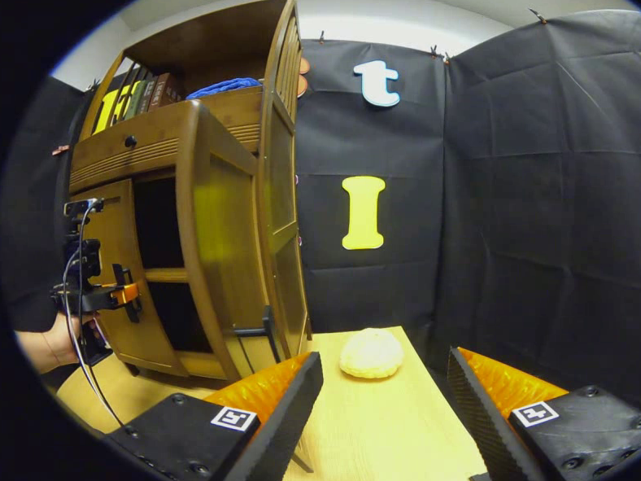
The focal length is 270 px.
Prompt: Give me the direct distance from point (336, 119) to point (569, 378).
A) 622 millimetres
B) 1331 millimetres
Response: B

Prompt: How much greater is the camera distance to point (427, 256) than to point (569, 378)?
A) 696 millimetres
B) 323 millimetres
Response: A

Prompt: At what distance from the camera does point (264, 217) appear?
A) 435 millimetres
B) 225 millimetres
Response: A

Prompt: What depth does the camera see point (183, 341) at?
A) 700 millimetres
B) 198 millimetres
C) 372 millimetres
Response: A

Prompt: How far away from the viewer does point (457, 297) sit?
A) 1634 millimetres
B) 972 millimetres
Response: B

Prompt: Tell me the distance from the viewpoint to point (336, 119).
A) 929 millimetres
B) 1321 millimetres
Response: A

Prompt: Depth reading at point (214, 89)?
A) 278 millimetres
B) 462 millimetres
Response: B

